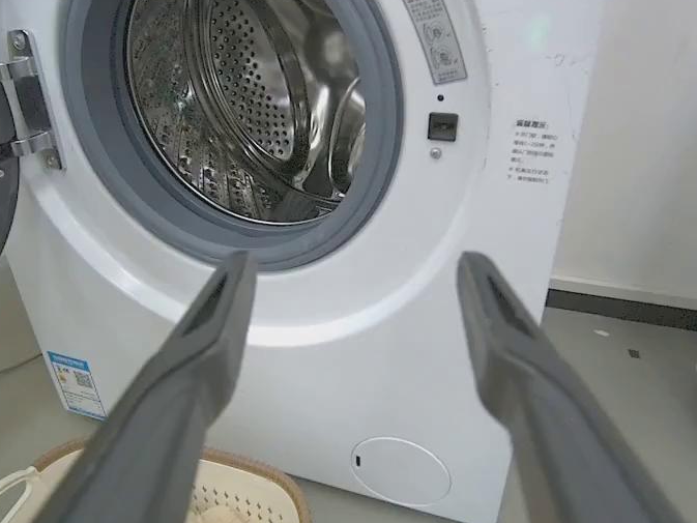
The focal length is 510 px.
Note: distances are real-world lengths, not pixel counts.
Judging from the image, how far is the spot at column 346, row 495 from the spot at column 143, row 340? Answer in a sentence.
The 3D distance between the spot at column 346, row 495 and the spot at column 143, row 340 comes to 321 millimetres.
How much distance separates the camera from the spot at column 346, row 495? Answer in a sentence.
Looking through the camera, the spot at column 346, row 495 is about 660 millimetres away.
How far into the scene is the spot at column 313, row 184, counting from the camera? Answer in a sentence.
Measured from the camera, the spot at column 313, row 184 is 889 millimetres away.
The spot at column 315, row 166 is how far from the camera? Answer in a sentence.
The estimated depth of the spot at column 315, row 166 from the camera is 872 millimetres.
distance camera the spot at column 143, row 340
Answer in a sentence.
The range from the camera to the spot at column 143, row 340 is 603 millimetres.
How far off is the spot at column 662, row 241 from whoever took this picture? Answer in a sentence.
From the viewpoint of this photo, the spot at column 662, row 241 is 871 millimetres away.
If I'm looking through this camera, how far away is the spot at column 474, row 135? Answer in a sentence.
The spot at column 474, row 135 lies at roughly 387 millimetres from the camera.
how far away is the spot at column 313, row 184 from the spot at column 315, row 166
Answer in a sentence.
The segment joining the spot at column 315, row 166 and the spot at column 313, row 184 has a length of 35 millimetres.
